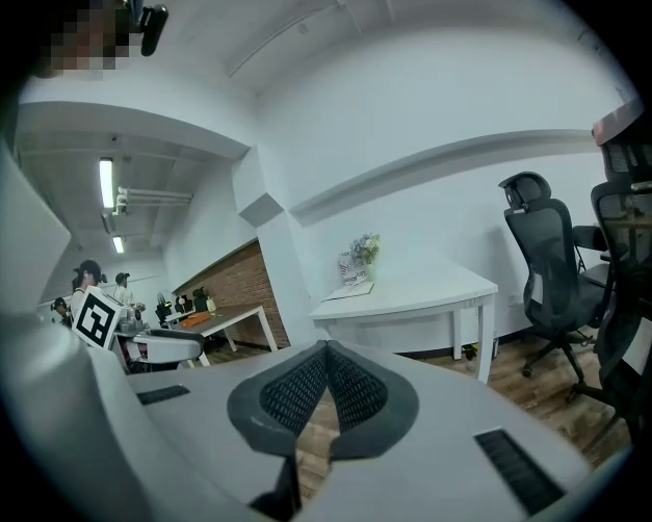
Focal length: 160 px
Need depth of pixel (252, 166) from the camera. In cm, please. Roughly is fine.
It's roughly 115 cm from the lens.
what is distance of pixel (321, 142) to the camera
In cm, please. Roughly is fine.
I'd say 104 cm.
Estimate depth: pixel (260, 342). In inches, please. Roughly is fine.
Approximately 80 in.
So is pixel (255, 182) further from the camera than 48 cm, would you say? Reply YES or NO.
YES.
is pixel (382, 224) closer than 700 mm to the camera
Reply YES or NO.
NO.
